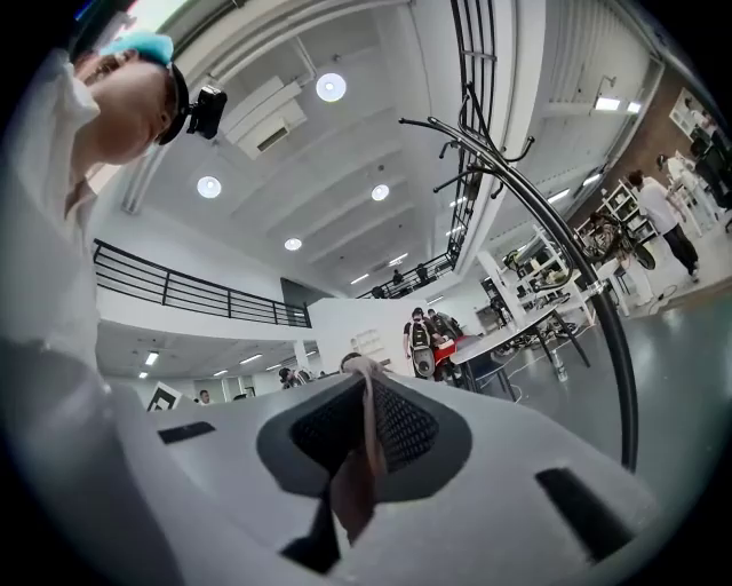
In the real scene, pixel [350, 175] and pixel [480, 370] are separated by 19.3 ft, point to point.
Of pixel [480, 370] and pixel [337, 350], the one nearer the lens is pixel [480, 370].
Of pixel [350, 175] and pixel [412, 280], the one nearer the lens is pixel [350, 175].
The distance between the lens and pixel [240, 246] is 16.0 ft.
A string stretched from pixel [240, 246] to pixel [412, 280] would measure 22.3 ft.
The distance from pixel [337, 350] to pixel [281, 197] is 17.2 ft.
